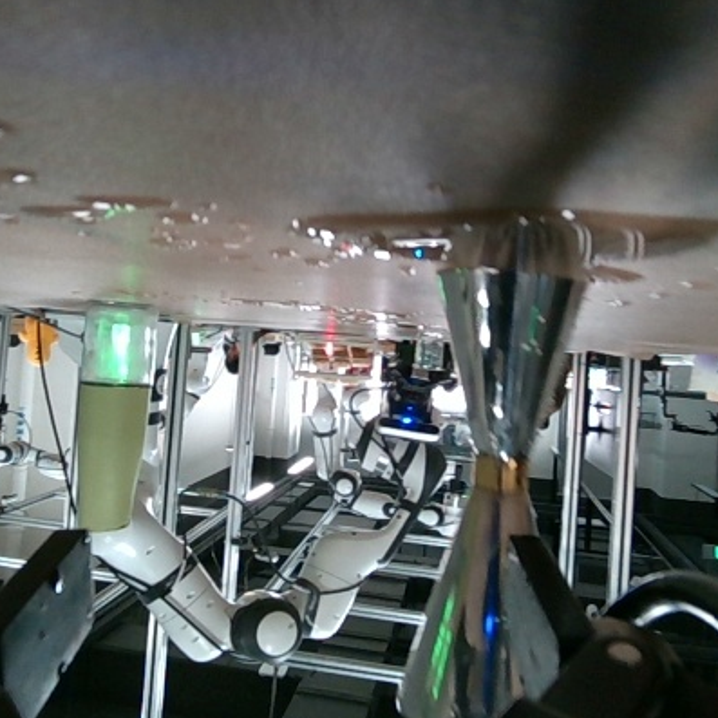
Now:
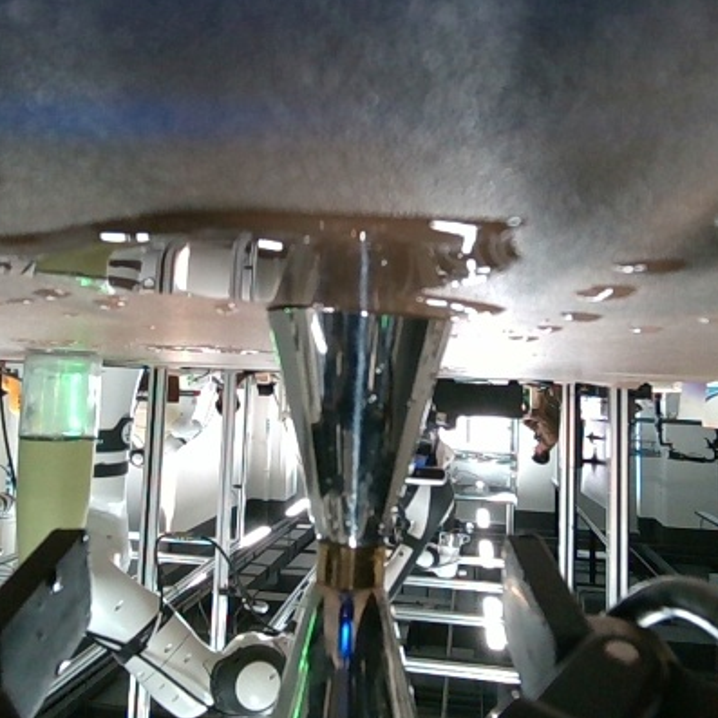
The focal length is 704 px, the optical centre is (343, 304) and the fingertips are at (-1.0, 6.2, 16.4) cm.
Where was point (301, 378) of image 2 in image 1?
[467, 327]
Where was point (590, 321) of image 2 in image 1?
[701, 289]
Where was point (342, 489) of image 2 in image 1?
[504, 415]
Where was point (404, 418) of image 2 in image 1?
[548, 362]
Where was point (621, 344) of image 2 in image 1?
[697, 311]
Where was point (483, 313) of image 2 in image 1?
[615, 280]
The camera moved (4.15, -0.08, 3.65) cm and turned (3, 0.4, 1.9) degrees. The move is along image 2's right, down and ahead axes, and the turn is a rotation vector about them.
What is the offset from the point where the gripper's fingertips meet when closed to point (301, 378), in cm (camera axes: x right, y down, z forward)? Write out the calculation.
Same point in image 1: (467, 327)
Lens distortion: small
With the camera's turn undone = (467, 327) rotated by (-3, -0.4, -1.9) degrees = (464, 360)
Shift in x = 464 - 301 = 163 px
Pixels from centre = 464 - 343 = 121 px
Depth = (focal length * move right - pixels from centre * move ahead) / shift = (704 * 4.15 - 121 * 3.65) / 163 = (2921.6 - 441.65) / 163 = 2479.95 / 163 = 15.2 cm
Right of the camera = (x - centre x) * depth / focal length = (301 - 343) * 15.2 / 704 = -0.9 cm
Down from the camera = (y - centre y) * depth / focal length = (378 - 304) * 15.2 / 704 = 1.6 cm
From the fingertips = (right, down, depth) - fingertips = (-0.9, 1.6, 15.2) - (-1.0, 6.2, 16.4) = (0.1, -4.6, -1.2) cm
Would the fingertips close on that exact spot? no
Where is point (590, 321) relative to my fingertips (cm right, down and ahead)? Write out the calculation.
Same point in image 1: (701, 289)
Lens distortion: small
With the camera's turn undone = (701, 289) rotated by (-3, -0.4, -1.9) degrees = (695, 314)
Shift in x = 695 - 590 = 105 px
Pixels from centre = 695 - 343 = 352 px
Depth = (focal length * move right - pixels from centre * move ahead) / shift = (704 * 4.15 - 352 * 3.65) / 105 = (2921.6 - 1284.8) / 105 = 1636.8 / 105 = 15.6 cm
Right of the camera = (x - centre x) * depth / focal length = (590 - 343) * 15.6 / 704 = 5.5 cm
Down from the camera = (y - centre y) * depth / focal length = (321 - 304) * 15.6 / 704 = 0.4 cm
From the fingertips = (right, down, depth) - fingertips = (5.5, 0.4, 15.6) - (-1.0, 6.2, 16.4) = (6.5, -5.8, -0.8) cm
Would the fingertips close on that exact spot? no
